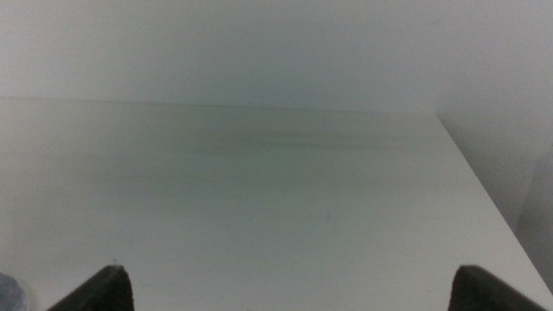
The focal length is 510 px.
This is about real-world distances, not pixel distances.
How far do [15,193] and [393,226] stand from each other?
0.331m

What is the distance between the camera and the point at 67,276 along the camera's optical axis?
357mm

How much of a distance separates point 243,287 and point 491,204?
256 mm

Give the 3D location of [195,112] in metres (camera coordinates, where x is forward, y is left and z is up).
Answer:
(0.632, 0.100, 0.053)

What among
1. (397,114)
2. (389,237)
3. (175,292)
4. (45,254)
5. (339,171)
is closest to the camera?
(175,292)

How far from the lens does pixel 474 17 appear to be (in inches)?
23.67

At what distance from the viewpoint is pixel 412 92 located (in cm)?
64.4

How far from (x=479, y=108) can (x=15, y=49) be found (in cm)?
56.8

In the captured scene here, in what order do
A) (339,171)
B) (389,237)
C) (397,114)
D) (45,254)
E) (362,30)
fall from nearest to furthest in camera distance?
(45,254) → (389,237) → (339,171) → (362,30) → (397,114)

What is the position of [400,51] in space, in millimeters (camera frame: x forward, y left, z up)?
(619, -146, 122)

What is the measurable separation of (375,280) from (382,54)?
1.078 feet

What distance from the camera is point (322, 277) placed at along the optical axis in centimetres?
37.3

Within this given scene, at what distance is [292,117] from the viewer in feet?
2.084

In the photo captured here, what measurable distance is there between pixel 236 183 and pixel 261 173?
0.033 m

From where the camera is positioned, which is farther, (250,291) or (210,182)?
(210,182)

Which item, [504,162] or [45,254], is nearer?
[45,254]

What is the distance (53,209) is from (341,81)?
14.33 inches

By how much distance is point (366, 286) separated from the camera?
367 millimetres

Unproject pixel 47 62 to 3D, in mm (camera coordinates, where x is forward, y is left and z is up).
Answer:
(614, 275, 112)

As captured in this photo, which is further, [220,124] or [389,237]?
[220,124]

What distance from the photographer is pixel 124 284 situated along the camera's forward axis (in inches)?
4.30

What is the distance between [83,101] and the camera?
64.2 centimetres

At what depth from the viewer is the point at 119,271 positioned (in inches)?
4.35
